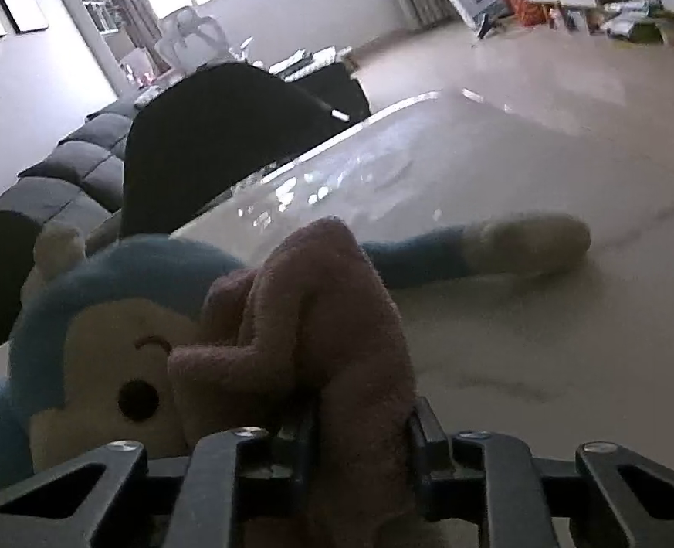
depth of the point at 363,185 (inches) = 16.7
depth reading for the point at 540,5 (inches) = 121.6
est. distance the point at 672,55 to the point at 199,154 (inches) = 82.6
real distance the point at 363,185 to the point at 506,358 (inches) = 9.3
